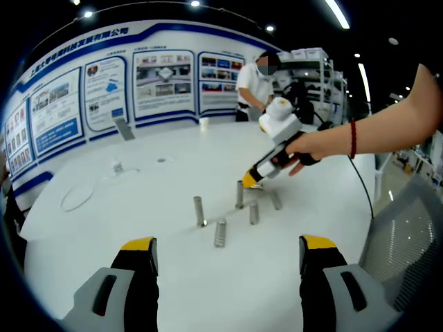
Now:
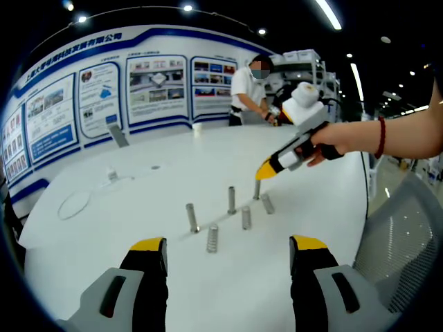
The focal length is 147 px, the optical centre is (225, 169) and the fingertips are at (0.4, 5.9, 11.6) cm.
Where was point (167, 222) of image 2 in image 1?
[171, 217]
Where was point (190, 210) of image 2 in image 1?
[198, 203]
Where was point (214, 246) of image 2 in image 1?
[221, 241]
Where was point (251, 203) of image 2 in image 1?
[259, 198]
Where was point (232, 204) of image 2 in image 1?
[240, 198]
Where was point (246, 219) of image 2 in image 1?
[254, 214]
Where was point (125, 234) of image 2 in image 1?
[128, 228]
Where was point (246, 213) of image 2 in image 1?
[253, 208]
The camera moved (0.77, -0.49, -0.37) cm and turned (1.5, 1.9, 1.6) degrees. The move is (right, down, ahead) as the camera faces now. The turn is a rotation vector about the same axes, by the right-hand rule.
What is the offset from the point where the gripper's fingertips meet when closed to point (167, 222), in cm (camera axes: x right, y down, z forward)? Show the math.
Match in image 1: (171, 217)
Lens distortion: small
With the camera's turn undone = (171, 217) rotated by (-1.5, -1.9, -1.6) degrees = (166, 224)
Parallax in y = 224 - 222 = 2 px, too small to triangulate
Depth by eye: about 25.8 cm
Right of the camera: about -11.4 cm
Down from the camera: about 10.3 cm
From the fingertips = (right, down, depth) - fingertips = (-11.4, 10.3, 25.8) - (0.4, 5.9, 11.6) = (-11.8, 4.4, 14.2) cm
Would the fingertips close on that exact spot? no
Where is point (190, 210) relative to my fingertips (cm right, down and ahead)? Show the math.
Match in image 1: (198, 203)
Lens distortion: small
With the camera's turn undone = (198, 203) rotated by (-1.5, -1.9, -1.6) degrees = (194, 208)
Parallax in x = 194 - 190 = 4 px, too small to triangulate
Depth by eye: about 21.6 cm
Right of the camera: about -5.4 cm
Down from the camera: about 6.3 cm
From the fingertips = (right, down, depth) - fingertips = (-5.4, 6.3, 21.6) - (0.4, 5.9, 11.6) = (-5.8, 0.4, 10.0) cm
Would the fingertips close on that exact spot? no
